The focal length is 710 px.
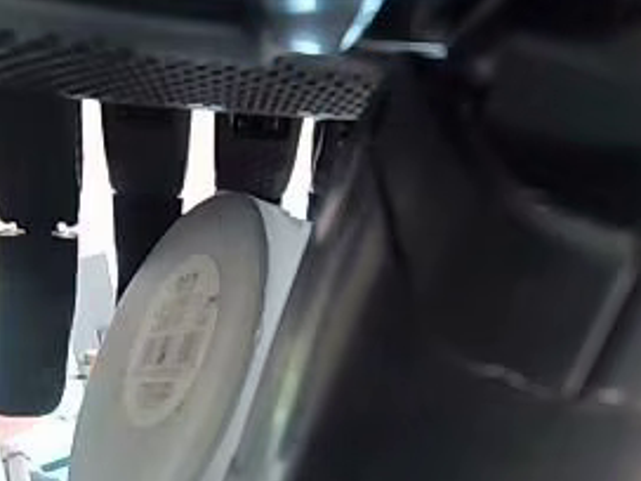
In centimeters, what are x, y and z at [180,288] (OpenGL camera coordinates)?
(-2.4, -0.8, -12.0)

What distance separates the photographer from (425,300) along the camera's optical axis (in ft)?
0.172

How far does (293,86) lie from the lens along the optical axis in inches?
3.50

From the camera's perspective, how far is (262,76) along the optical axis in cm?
8.2

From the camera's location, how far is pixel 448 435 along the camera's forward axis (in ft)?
0.178

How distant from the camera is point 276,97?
9.5 cm

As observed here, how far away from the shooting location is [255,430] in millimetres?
68

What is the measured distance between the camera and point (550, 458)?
0.054m

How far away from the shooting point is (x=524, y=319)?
1.99 inches

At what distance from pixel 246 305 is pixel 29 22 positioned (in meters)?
0.057

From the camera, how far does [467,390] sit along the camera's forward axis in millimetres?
53

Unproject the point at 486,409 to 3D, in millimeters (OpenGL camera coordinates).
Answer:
(12, -12, -53)

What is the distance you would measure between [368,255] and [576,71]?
19mm

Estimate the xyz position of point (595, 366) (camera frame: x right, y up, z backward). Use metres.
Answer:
(0.019, -0.009, -0.051)

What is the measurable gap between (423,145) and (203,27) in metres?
0.019
